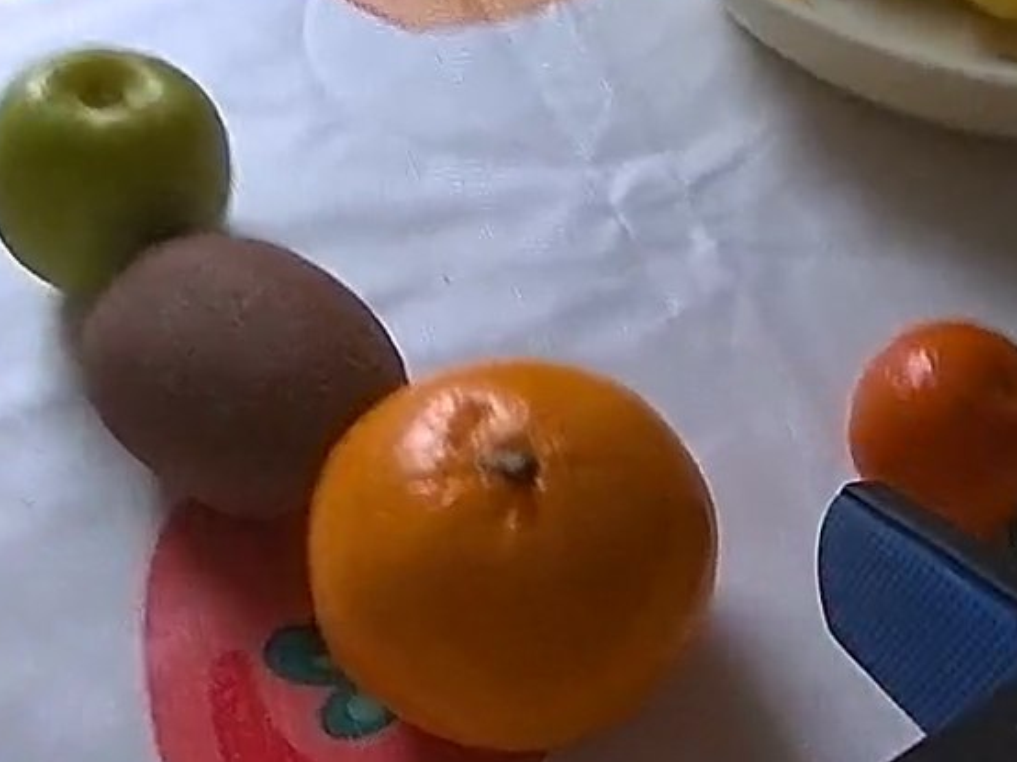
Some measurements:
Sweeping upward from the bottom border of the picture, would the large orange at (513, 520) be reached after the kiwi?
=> No.
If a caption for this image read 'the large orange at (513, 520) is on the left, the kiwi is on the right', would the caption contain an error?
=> Yes.
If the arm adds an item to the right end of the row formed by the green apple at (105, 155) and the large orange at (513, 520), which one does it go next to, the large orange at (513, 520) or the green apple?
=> The large orange.
